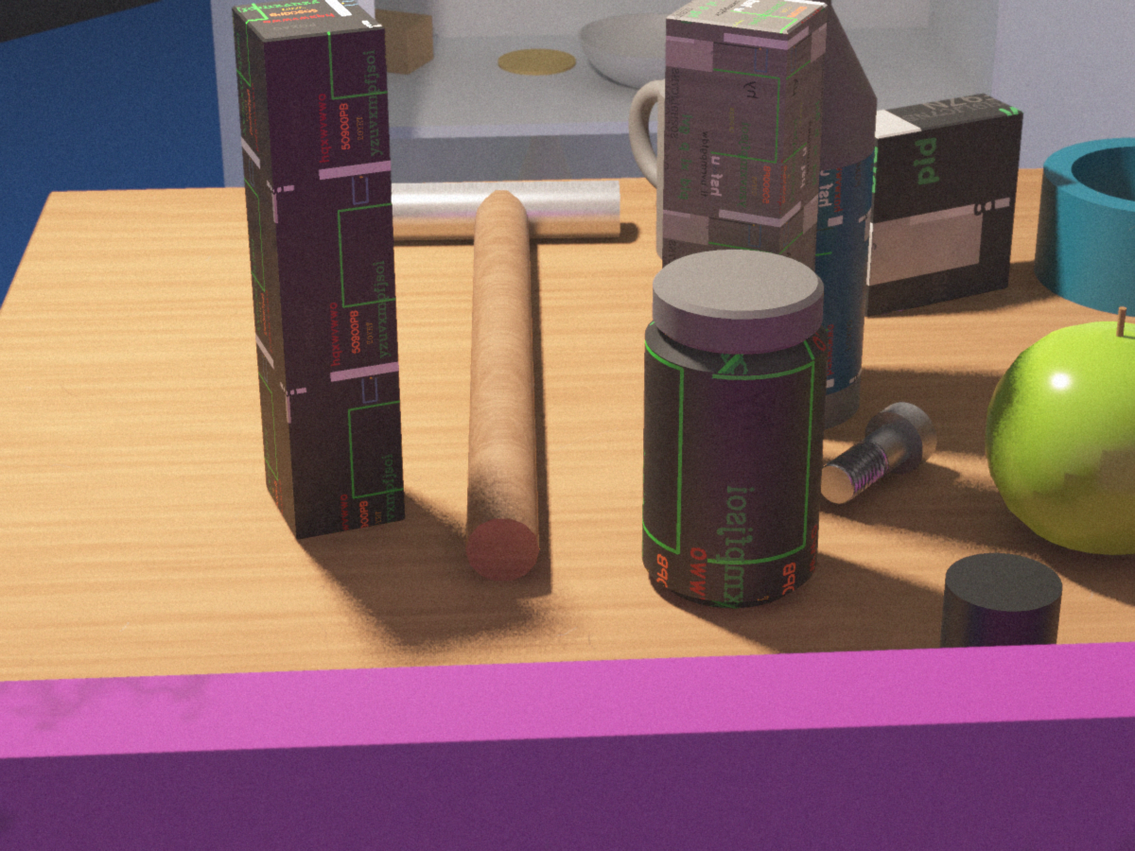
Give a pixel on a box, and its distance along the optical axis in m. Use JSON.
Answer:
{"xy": [322, 260], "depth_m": 0.752}

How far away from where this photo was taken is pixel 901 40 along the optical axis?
250.8 centimetres

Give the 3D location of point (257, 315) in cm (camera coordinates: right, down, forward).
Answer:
(-11.0, -3.9, 79.2)

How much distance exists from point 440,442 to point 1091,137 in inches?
57.47

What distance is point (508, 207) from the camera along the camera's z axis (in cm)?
101.9

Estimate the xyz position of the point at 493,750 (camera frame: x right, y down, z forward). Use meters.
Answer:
(-0.011, 0.046, 0.319)

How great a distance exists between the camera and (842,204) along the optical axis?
831 millimetres

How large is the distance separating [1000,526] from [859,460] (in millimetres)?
55

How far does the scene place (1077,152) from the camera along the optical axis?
3.331ft

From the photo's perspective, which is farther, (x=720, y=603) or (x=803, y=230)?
(x=803, y=230)

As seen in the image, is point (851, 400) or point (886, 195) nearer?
point (851, 400)

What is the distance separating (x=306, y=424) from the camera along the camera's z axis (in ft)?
2.543

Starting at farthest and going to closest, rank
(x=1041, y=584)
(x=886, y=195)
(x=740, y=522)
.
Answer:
(x=886, y=195)
(x=740, y=522)
(x=1041, y=584)

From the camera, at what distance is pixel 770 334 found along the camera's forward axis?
704mm

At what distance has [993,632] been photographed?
2.187ft

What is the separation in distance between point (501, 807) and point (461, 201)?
732mm

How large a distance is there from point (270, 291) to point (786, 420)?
0.604 feet

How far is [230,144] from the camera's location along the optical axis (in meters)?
2.209
